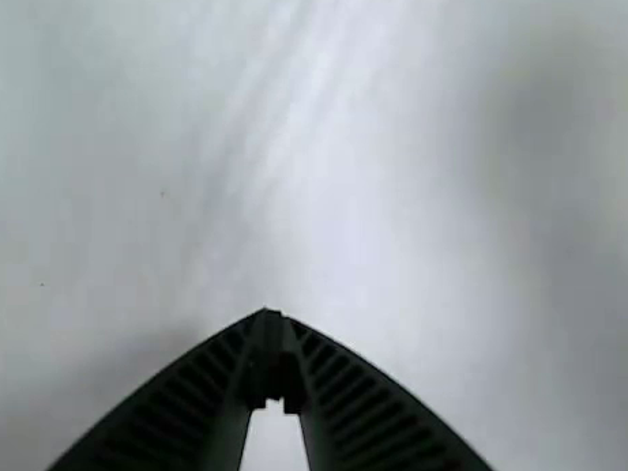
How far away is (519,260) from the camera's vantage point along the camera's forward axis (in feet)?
0.496

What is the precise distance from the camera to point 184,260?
0.154 m

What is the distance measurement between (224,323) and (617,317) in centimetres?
9.6

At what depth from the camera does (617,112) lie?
0.152 m

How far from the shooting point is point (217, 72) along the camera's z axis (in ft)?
0.509

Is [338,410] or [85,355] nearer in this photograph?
[338,410]

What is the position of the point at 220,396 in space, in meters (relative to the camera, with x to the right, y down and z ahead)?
(-0.016, 0.028, 0.105)

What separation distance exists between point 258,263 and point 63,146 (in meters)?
0.057

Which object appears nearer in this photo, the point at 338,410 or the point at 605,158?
the point at 338,410

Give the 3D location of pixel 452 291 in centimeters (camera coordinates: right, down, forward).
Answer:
(3.4, 1.4, 15.1)

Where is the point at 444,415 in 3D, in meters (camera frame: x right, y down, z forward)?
(0.032, 0.044, 0.150)

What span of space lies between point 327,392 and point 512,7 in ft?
0.351

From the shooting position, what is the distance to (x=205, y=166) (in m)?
0.154

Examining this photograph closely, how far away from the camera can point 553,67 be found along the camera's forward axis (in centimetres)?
15.3

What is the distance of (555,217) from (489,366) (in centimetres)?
4.0

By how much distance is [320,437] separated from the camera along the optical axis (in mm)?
98

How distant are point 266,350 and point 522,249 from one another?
2.81 inches

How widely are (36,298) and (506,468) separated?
12.3 centimetres

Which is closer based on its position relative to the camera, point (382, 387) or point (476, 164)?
point (382, 387)

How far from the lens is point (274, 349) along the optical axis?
0.389 ft

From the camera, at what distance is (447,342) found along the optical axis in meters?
0.151
